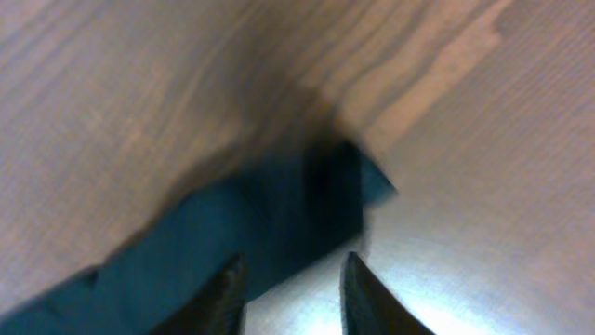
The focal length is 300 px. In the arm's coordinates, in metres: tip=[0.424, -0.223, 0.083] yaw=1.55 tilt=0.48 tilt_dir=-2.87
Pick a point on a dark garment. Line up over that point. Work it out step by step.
Dark garment: pixel (277, 214)
Spot straight below the gripper: (317, 227)
Offset right in the image ≈ -0.025 m
Offset up in the image ≈ 0.007 m
Image right, in the arm's axes = (cos(yaw), sin(yaw)) = (cos(1.55), sin(1.55)) = (0.021, 1.000)
Image up, in the arm's axes = (-sin(yaw), cos(yaw)) = (-1.000, 0.021)
Move = offset right · image right + offset up · image up = -0.025 · (0.021, 1.000) + 0.007 · (-1.000, 0.021) = (-0.008, -0.025) m
Goal = tip + move = (0.424, -0.223) + (-0.008, -0.025) = (0.416, -0.248) m
Distance to move = √((-0.008)² + (-0.025)²) = 0.026 m
Lined up to begin with (within 0.02 m)? 0.026 ≥ 0.02, so no
